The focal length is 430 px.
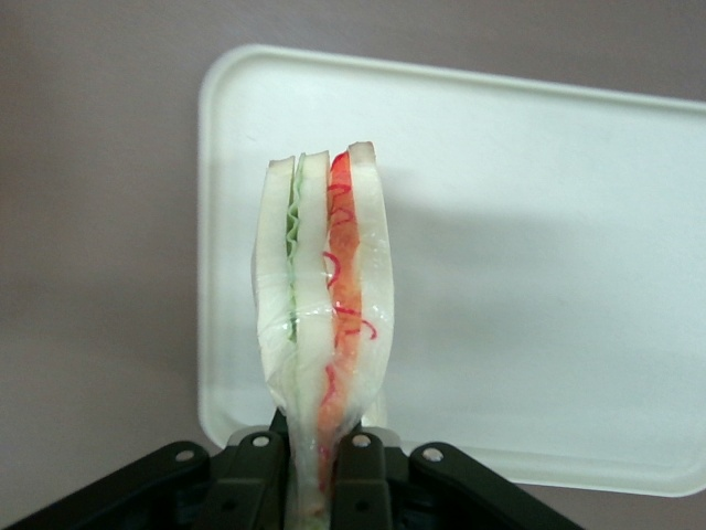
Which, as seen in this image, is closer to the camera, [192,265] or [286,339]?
[286,339]

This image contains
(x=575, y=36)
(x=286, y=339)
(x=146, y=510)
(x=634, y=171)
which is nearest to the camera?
(x=146, y=510)

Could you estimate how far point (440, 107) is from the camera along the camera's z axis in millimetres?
243

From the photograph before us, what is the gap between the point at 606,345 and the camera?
0.288 m

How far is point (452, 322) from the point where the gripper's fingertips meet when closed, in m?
0.144

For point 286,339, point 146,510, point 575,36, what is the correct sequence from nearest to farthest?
point 146,510 → point 286,339 → point 575,36

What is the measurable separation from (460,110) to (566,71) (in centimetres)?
6.1

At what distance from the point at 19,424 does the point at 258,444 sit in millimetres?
301

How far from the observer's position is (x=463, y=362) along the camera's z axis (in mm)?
293

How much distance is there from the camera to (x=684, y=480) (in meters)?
0.322

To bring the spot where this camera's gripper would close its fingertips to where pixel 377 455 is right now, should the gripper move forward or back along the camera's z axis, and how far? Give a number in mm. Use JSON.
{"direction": "back", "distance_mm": 52}

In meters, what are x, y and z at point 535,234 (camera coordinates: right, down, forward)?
(0.112, -0.022, 0.265)

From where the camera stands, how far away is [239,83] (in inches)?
9.39

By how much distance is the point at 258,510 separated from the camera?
0.280 ft

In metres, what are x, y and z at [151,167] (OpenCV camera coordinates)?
(-0.123, -0.062, 0.255)

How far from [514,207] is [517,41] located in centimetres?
9.1

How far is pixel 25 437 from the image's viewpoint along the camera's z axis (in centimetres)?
31.5

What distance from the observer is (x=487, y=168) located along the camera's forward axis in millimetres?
253

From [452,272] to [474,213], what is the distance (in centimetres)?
3.9

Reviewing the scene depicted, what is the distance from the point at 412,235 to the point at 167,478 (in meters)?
0.197

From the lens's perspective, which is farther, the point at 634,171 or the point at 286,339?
the point at 634,171

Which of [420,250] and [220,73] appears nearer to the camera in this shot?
[220,73]

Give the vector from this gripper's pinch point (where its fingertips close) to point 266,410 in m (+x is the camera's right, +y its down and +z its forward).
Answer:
(-0.052, 0.047, 0.141)

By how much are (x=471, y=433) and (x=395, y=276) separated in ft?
0.440

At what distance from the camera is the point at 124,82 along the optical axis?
0.241m

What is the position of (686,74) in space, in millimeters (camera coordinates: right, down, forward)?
(184, -109, 237)

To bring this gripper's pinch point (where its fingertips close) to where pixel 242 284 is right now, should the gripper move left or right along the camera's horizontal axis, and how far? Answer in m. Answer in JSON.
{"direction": "left", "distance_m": 0.061}
